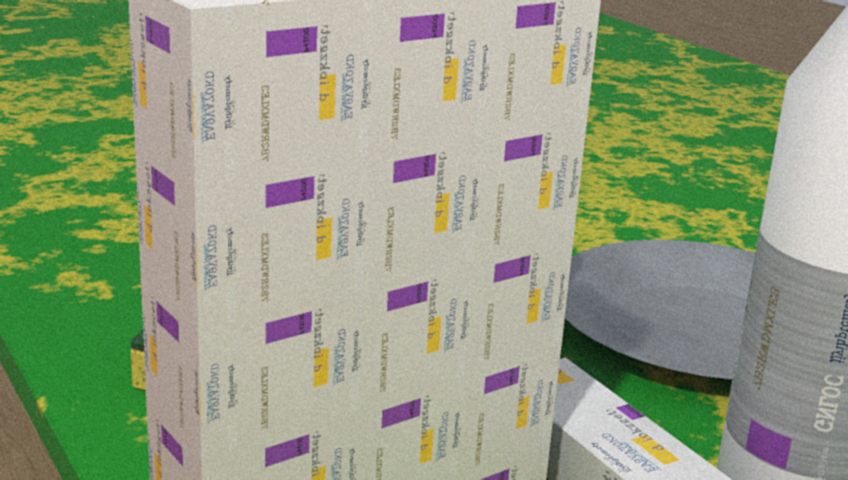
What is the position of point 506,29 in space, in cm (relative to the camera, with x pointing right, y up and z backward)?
(3.5, 8.9, -49.7)

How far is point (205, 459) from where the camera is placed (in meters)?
0.483

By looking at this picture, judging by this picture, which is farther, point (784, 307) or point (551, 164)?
point (784, 307)

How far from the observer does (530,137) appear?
1.731 feet

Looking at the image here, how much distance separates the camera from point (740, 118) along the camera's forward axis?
1339 millimetres

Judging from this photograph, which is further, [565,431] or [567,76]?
[565,431]

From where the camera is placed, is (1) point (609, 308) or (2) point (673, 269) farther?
(2) point (673, 269)

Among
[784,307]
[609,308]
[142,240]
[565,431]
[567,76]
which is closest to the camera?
[142,240]

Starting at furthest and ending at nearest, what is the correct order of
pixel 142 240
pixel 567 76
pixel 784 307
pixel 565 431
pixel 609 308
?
1. pixel 609 308
2. pixel 565 431
3. pixel 784 307
4. pixel 567 76
5. pixel 142 240

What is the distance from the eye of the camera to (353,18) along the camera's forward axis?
0.450 metres

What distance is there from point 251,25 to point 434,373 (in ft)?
0.645

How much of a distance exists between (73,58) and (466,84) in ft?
3.403

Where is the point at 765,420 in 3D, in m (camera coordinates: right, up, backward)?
(0.177, -0.094, -0.605)

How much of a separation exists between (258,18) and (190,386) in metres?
0.153

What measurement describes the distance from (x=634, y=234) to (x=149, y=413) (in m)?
0.570

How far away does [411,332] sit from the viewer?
0.527m

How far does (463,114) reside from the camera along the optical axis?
49.9cm

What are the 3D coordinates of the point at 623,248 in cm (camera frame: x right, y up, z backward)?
(15.6, -0.7, -91.7)

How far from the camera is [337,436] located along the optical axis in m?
0.522

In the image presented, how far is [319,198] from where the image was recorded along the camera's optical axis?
47.0 cm

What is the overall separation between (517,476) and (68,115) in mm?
778

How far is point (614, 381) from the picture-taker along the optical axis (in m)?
0.763

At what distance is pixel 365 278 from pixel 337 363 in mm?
40
